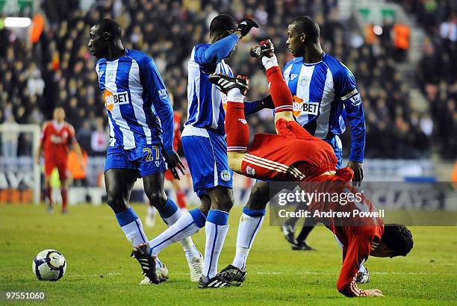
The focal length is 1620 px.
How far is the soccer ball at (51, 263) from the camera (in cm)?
1493.7
